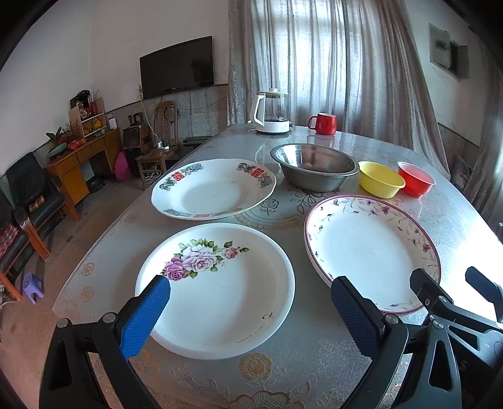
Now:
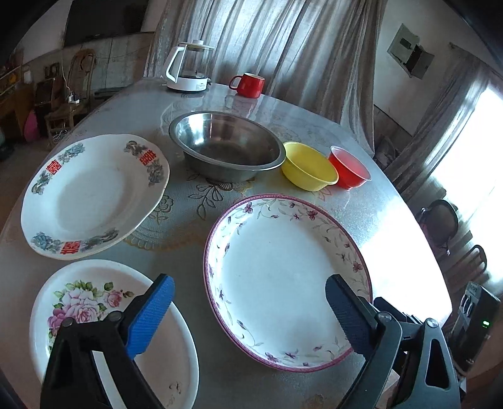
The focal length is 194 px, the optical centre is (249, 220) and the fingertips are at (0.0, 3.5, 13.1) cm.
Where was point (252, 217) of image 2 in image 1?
[339, 211]
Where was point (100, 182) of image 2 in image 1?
[220, 189]
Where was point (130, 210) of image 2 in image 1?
[248, 202]
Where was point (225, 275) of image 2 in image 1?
[319, 244]
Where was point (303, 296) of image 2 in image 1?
[382, 265]
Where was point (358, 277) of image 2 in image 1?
[427, 255]
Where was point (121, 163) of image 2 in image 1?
[236, 178]
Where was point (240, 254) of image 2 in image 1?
[330, 233]
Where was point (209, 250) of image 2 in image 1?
[307, 225]
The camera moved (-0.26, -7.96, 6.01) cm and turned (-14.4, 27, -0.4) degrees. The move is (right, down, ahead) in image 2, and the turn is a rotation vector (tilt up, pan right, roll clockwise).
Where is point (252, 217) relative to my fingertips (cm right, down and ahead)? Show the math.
Match in image 1: (339, 211)
Lens distortion: small
With the camera's turn undone = (339, 211) rotated by (14.4, -27, 0.4) degrees = (243, 163)
Disparity in y = 163 − 217 = -54 px
Pixels from centre = 163 − 220 = -57 px
Depth = (focal length × move down − pixels from centre × move ahead) ÷ disparity = (194 × (-7.96) − (-57) × 6.01) ÷ (-54) = (-1544.24 − (-342.57)) ÷ (-54) = -1201.67 ÷ (-54) = 22.3 cm
Right of the camera = (x − centre x) × depth ÷ focal length = (252 − 249) × 22.3 ÷ 194 = 0.3 cm
Down from the camera = (y − centre y) × depth ÷ focal length = (217 − 220) × 22.3 ÷ 194 = -0.3 cm
Offset = (right, down, depth) − fingertips = (0.3, -0.3, 22.3) − (0.0, 3.5, 13.1) = (0.3, -3.8, 9.2) cm
Between the fingers? no
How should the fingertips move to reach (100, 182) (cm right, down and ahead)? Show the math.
Match in image 1: (220, 189)
Lens distortion: too large to triangulate
Depth ≈ 18.5 cm
Right of the camera ≈ -18.5 cm
Down from the camera ≈ -4.7 cm
Offset = (right, down, depth) − fingertips = (-18.5, -4.7, 18.5) − (0.0, 3.5, 13.1) = (-18.5, -8.2, 5.4) cm
Between the fingers? no
